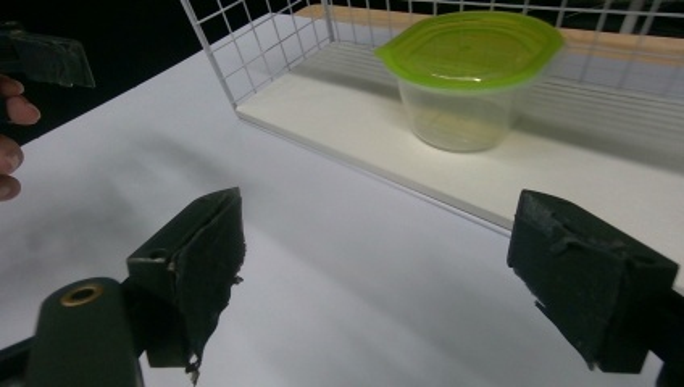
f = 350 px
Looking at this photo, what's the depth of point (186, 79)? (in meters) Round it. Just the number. 0.45
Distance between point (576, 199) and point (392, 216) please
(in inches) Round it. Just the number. 4
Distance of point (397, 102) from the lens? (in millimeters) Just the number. 304
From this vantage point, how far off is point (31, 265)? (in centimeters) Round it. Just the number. 27
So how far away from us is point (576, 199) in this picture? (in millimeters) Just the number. 203
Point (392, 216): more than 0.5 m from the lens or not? No.
